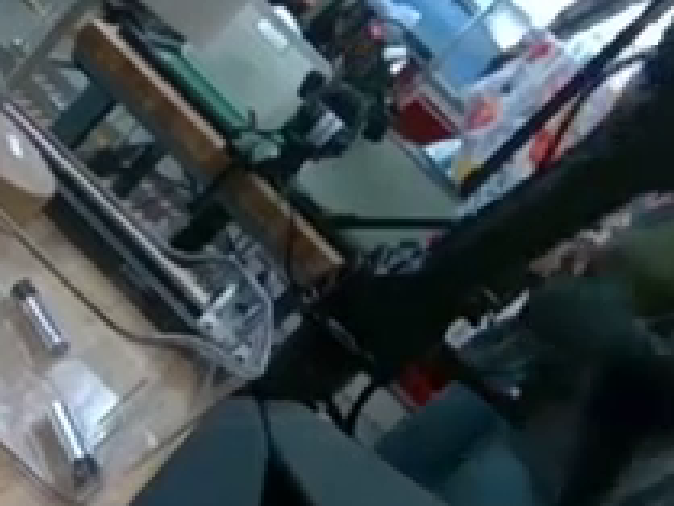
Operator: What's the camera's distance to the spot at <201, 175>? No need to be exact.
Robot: 2.0m
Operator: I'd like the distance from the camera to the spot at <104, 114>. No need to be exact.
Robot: 2.0m
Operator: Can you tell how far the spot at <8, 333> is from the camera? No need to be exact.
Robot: 0.6m
